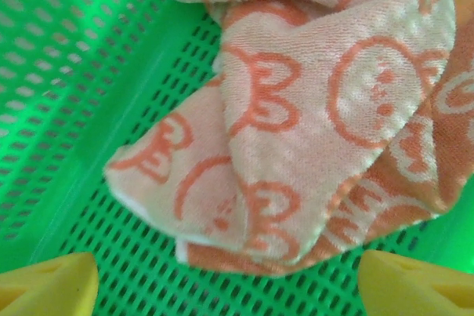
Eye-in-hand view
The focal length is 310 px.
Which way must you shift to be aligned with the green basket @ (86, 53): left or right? Left.
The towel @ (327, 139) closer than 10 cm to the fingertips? Yep.
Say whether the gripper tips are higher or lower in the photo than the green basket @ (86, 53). Lower.
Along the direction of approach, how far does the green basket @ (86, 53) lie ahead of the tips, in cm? 9.1 cm.
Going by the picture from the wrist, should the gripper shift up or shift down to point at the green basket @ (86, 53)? Up.
